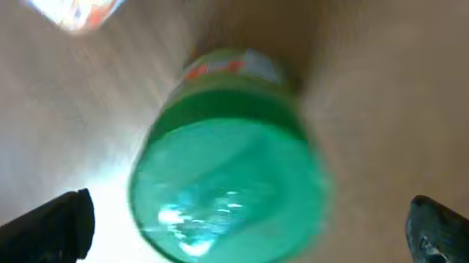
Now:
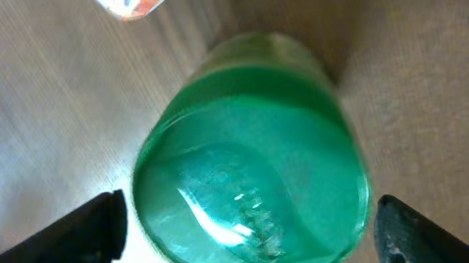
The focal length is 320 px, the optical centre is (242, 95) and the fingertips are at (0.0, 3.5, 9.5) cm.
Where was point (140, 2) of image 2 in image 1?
[91, 13]
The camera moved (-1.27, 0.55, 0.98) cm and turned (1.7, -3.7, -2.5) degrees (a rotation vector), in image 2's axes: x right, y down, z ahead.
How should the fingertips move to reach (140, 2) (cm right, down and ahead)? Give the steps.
Same point in image 1: (91, 13)
Lens distortion: small, but the shift is too small to rely on once the turn is undone
Depth ≈ 13.1 cm
Right of the camera = (x - centre x) * depth / focal length = (140 - 242) * 13.1 / 320 = -4.2 cm
Down from the camera = (y - centre y) * depth / focal length = (2 - 95) * 13.1 / 320 = -3.8 cm
From the fingertips = (right, down, depth) - fingertips = (-4.2, -3.8, 13.1) - (0.0, 3.5, 9.5) = (-4.2, -7.3, 3.6) cm
If I closed now, would that point be between the fingertips? no
